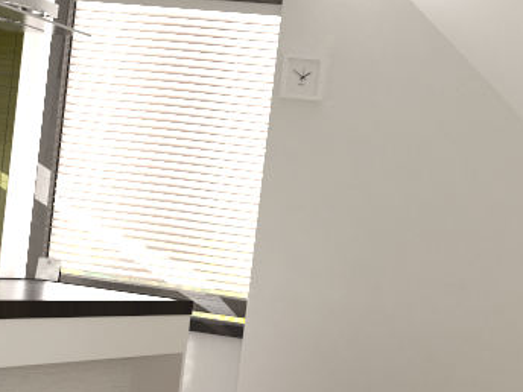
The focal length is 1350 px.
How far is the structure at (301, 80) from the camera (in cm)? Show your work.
Endpoints: (282, 78), (325, 78)
Actual span ≈ 17.6 cm
Span in pixels = 325 - 282 = 43 px
Distance from the camera = focal length · actual span / span in pixels = 1350 · 17.6 / 43 = 552.6 cm
